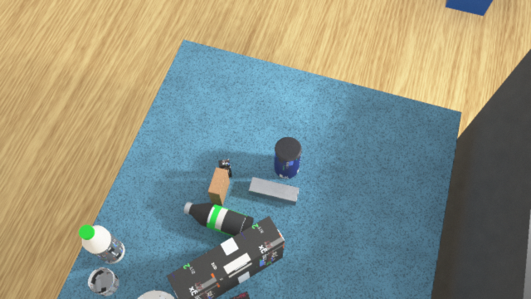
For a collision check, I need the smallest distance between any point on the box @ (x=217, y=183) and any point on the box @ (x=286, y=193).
about 58 mm
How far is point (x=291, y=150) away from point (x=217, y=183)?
about 196 mm
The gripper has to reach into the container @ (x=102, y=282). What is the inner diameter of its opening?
about 56 mm
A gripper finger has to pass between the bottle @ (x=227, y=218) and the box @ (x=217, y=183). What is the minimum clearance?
about 10 mm
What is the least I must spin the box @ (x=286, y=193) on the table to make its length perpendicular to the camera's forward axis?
about 14°
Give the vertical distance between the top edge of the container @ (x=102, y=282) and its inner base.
about 44 mm
